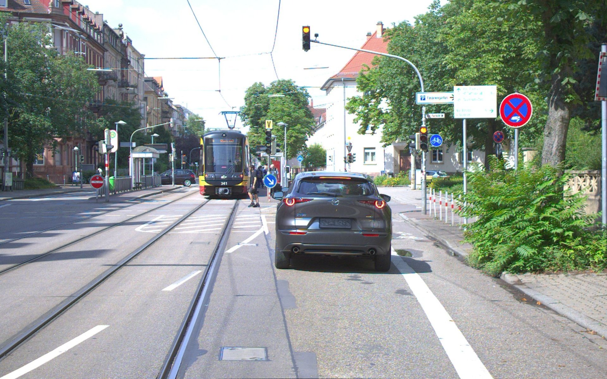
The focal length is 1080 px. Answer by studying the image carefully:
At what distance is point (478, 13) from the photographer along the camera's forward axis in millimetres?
46035

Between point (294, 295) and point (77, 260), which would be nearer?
point (294, 295)

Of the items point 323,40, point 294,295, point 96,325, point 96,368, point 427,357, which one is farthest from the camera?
point 323,40

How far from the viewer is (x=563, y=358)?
369 inches

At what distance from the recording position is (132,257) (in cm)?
1871

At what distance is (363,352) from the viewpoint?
9281 mm

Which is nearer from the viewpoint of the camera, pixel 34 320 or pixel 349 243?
pixel 34 320

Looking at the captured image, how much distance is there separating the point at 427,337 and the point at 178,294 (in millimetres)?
3981

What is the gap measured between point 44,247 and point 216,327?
1126cm

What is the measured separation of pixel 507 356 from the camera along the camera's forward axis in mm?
9327

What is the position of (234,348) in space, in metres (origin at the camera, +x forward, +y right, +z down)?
(9.23, -0.57, 1.38)

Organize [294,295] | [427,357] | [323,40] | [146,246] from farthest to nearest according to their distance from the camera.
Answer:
[323,40]
[146,246]
[294,295]
[427,357]

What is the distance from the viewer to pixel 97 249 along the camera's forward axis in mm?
20494

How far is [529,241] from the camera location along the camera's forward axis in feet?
53.8

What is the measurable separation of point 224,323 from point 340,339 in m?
1.34

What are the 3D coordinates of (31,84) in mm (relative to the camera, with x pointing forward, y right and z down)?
(74457, -18569, -6925)

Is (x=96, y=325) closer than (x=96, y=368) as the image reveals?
No

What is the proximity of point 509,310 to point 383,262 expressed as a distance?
14.0 feet

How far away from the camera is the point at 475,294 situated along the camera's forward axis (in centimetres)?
1417

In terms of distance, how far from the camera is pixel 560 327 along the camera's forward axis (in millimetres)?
11291

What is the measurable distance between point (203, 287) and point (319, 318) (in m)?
2.96

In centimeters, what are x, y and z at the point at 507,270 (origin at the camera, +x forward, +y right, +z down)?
(1656, 315, 128)

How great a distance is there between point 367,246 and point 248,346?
667 centimetres
